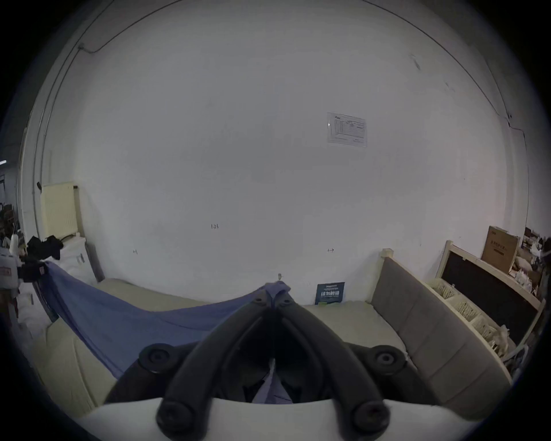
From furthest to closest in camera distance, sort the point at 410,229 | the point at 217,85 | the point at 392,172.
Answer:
the point at 410,229 → the point at 392,172 → the point at 217,85

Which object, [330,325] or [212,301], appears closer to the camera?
[330,325]

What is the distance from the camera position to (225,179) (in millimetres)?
742

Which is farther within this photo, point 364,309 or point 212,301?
point 212,301

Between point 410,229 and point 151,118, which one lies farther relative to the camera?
point 410,229

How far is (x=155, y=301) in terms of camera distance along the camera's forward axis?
75.5 centimetres

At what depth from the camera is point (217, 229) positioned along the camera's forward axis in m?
0.794

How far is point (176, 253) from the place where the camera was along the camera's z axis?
819 mm

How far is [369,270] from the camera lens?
0.870 meters

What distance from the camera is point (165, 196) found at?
74.9 centimetres

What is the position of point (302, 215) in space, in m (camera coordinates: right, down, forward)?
(0.133, -0.027, 0.789)

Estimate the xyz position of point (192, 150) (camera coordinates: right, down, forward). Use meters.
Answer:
(-0.418, -0.356, 0.701)

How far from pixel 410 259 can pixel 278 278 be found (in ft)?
3.060

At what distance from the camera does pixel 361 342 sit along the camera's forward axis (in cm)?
54.5

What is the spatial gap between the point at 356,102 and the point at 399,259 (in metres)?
0.997

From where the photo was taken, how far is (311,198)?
2.527 feet

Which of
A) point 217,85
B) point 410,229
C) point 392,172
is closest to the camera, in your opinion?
point 217,85

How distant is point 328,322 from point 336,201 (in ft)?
2.065

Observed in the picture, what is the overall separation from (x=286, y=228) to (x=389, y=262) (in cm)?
59.7

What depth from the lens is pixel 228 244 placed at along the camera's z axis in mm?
813

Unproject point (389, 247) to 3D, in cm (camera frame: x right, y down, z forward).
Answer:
(70.0, 16.1, 83.9)

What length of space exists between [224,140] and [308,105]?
1.476 feet

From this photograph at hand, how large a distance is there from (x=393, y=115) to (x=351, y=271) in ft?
3.200
